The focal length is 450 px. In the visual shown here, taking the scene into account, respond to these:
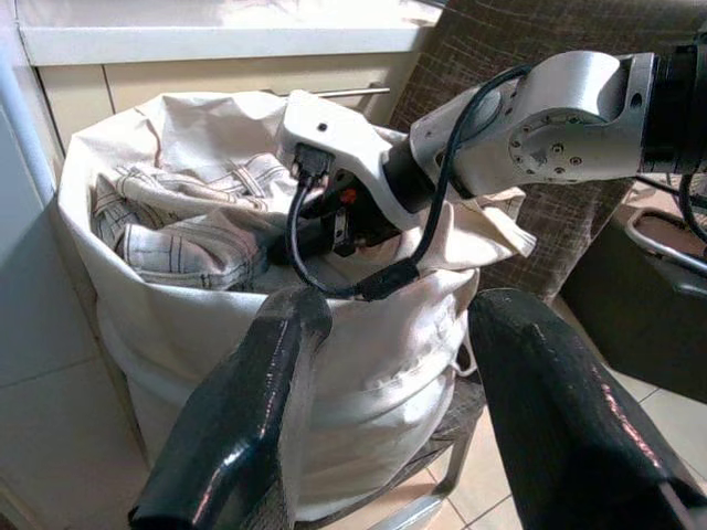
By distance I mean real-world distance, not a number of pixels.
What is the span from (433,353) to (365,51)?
395mm

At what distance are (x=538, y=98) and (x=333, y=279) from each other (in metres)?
0.18

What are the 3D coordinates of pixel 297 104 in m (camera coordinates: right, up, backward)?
(-0.034, 0.091, -0.256)

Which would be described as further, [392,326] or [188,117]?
[188,117]

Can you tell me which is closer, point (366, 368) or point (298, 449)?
point (298, 449)

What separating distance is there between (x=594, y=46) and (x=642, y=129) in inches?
13.25

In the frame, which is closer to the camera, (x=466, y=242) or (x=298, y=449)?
(x=298, y=449)

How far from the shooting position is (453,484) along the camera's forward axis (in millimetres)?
868

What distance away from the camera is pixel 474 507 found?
92.2 centimetres

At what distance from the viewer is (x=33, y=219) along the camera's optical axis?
0.26 meters

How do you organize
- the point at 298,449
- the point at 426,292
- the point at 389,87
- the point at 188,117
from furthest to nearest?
the point at 389,87 → the point at 188,117 → the point at 426,292 → the point at 298,449

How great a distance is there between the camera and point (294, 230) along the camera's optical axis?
273mm

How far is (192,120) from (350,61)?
0.23m

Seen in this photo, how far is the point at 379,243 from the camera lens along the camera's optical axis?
327 millimetres

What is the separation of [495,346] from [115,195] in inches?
13.35

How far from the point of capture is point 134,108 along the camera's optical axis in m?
0.42

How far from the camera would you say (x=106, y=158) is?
36.5 centimetres

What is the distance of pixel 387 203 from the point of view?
0.28m

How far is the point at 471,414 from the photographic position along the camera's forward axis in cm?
54.0

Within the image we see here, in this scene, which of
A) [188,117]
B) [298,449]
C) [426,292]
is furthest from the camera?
[188,117]

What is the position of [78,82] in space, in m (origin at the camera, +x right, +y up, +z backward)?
(-0.256, 0.167, -0.411)

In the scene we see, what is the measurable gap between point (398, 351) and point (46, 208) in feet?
0.80

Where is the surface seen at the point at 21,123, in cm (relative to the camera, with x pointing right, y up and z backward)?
(-18.0, 7.5, -23.9)
